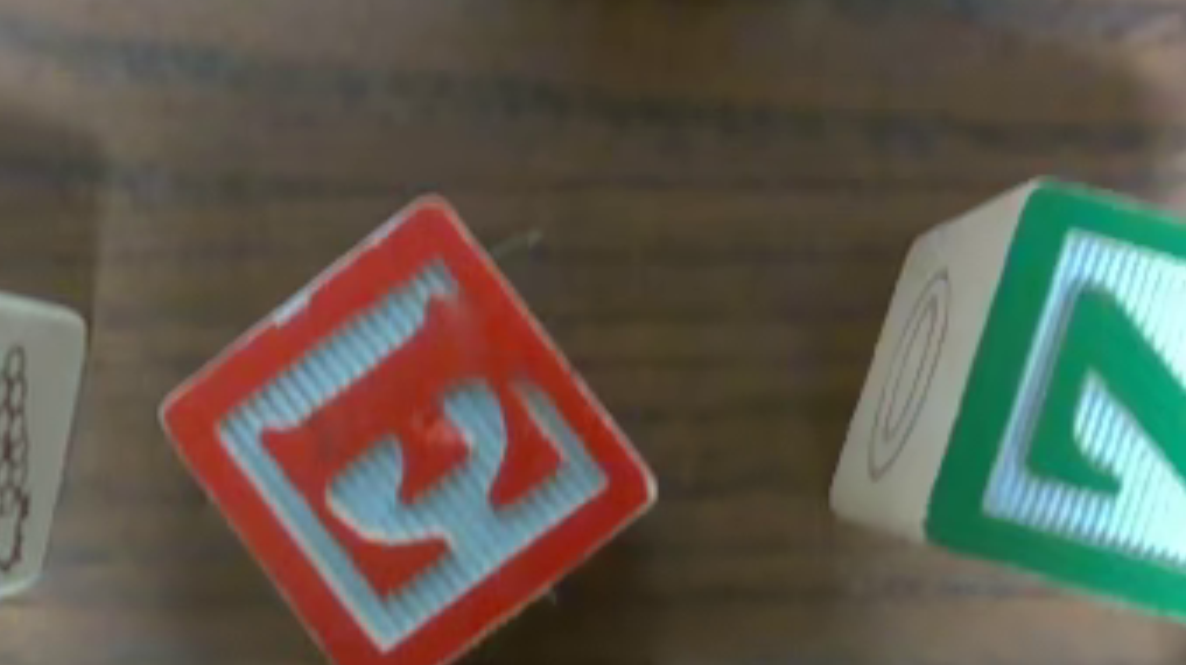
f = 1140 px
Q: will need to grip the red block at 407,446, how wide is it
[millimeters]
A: Maybe 29 millimeters.
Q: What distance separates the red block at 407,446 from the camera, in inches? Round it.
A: 3 inches or so.
